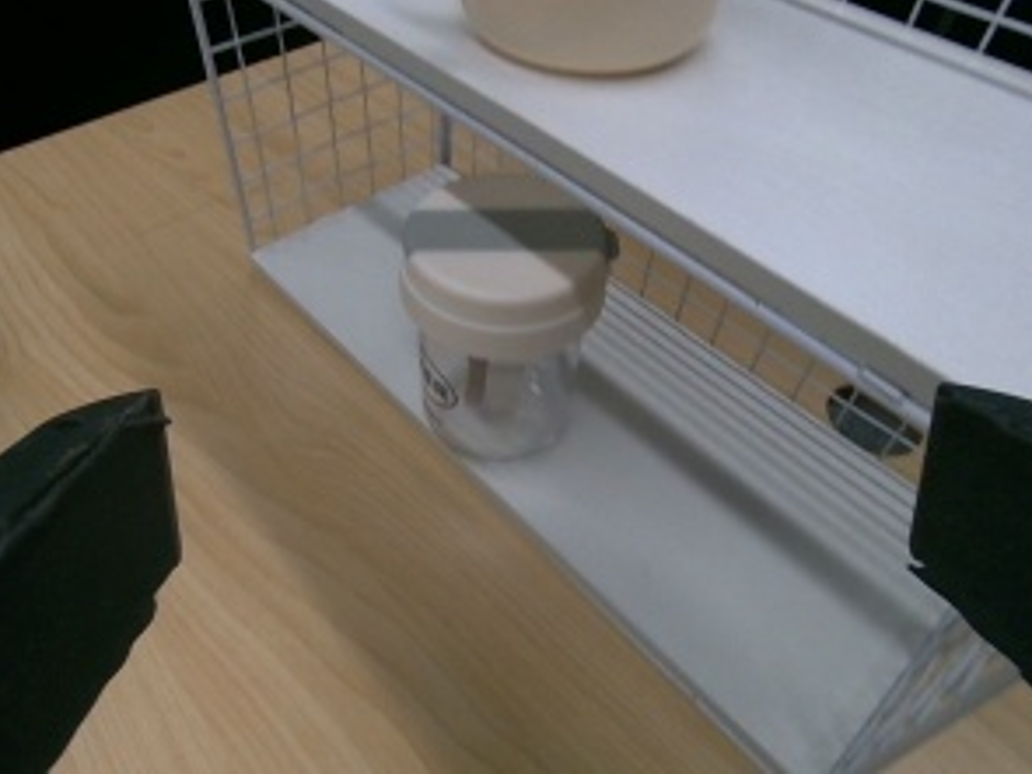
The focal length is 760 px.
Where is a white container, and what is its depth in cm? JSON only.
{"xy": [509, 246], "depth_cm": 28.7}
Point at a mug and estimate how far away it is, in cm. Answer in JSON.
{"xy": [585, 1], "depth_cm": 21.2}
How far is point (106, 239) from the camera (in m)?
0.488
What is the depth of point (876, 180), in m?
0.204
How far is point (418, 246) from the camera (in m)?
0.287
